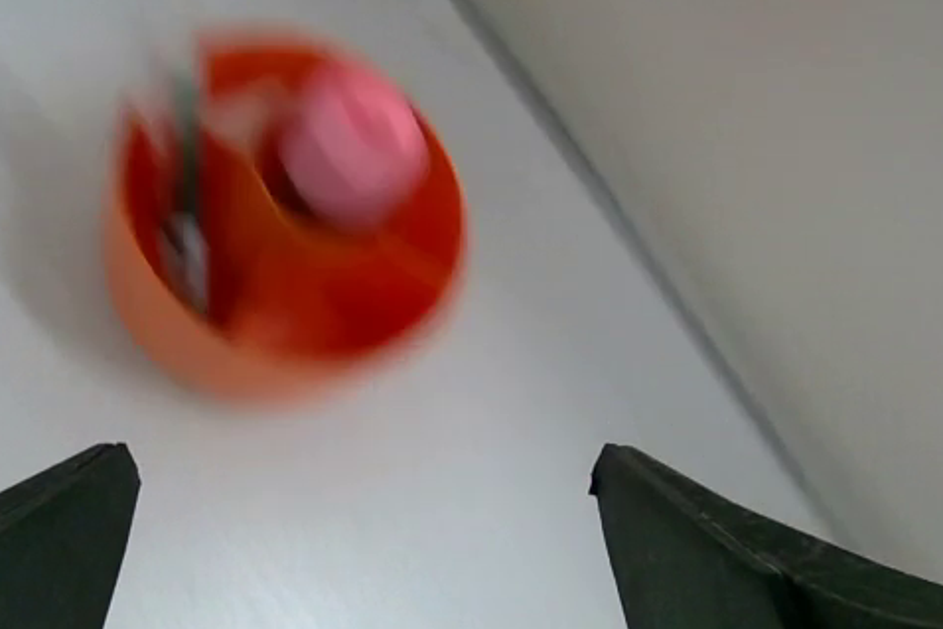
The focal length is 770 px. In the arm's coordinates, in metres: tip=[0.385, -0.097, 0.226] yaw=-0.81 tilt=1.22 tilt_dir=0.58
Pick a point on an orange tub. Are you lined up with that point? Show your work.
Orange tub: at (312, 302)
Where the gripper would land, going straight down: (153, 536)
Error right in the picture ~ 0.043 m
Error up in the picture ~ 0.090 m
Picture right, in the arm's axes = (cos(yaw), sin(yaw)) = (cos(-0.81), sin(-0.81)) = (0.689, -0.724)
Picture up, in the arm's axes = (-sin(yaw), cos(yaw)) = (0.724, 0.689)
Move = error right * picture right + error up * picture up = 0.043 * (0.689, -0.724) + 0.090 * (0.724, 0.689) = (0.095, 0.031) m
Target = tip + move = (0.385, -0.097) + (0.095, 0.031) = (0.480, -0.066) m
Length of the move = sqrt(0.095**2 + 0.031**2) = 0.100 m
Lined up (within 0.02 m)? 0.100 >= 0.02, so no
